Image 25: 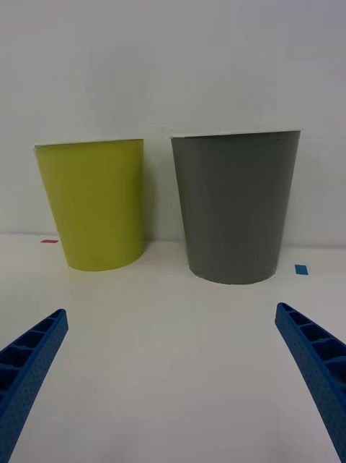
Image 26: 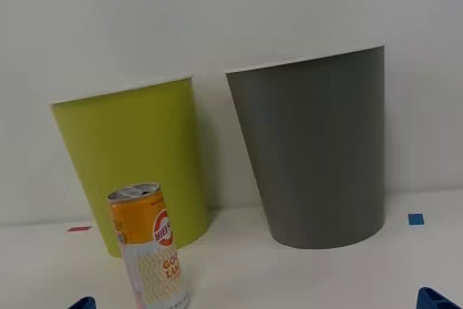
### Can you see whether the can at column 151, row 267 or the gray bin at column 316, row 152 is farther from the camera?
The gray bin.

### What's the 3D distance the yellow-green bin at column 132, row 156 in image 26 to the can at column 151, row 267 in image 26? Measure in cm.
~18.5 cm.

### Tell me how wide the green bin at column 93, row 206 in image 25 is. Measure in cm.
~16.7 cm.

